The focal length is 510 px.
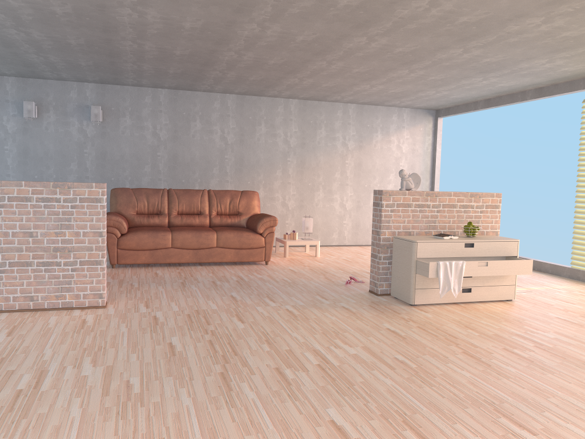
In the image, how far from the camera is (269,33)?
15.3 ft

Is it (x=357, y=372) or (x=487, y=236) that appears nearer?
(x=357, y=372)

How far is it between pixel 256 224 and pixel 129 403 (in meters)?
4.22

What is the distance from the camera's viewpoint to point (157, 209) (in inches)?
272

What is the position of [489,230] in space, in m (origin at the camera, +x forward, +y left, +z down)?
(5.40, -2.10, 0.12)

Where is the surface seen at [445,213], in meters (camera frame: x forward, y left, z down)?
(5.22, -1.57, -0.06)

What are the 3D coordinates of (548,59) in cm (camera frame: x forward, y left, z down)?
(533, -269, -168)

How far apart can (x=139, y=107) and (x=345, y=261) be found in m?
3.88

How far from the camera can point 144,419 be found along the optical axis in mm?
2358

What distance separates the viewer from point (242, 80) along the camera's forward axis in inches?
274

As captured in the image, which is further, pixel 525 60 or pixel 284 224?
pixel 284 224

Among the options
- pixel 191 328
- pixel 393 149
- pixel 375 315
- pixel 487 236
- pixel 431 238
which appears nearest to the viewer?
pixel 191 328

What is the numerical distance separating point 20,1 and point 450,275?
4.21 m

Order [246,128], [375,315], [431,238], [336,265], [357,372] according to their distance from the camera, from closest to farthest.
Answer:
[357,372], [375,315], [431,238], [336,265], [246,128]

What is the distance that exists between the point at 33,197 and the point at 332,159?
17.9ft

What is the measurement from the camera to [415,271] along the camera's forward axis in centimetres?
465

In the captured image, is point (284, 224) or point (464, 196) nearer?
point (464, 196)

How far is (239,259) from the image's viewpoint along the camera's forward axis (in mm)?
6573

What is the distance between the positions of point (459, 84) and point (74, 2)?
483 centimetres

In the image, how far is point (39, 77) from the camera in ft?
23.5

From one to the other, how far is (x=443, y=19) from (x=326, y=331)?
2.68m

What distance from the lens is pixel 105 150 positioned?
7.61 metres

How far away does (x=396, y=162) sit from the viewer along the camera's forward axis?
29.7 ft
